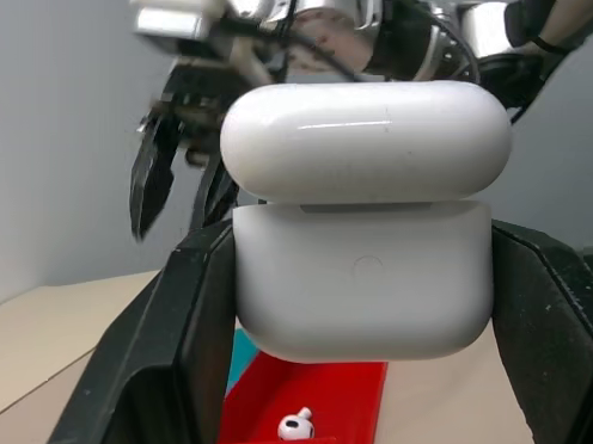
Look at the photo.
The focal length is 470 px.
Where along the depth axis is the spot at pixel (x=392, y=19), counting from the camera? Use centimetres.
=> Approximately 32.4 cm.
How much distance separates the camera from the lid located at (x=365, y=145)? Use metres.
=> The depth is 0.075 m.
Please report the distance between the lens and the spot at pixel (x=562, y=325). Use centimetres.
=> Maybe 6.5 cm.
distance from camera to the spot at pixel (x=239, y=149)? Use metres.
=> Its depth is about 0.078 m.
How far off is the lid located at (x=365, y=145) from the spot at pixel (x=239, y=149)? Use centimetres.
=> 2.0 cm
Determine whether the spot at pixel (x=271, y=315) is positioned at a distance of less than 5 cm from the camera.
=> no
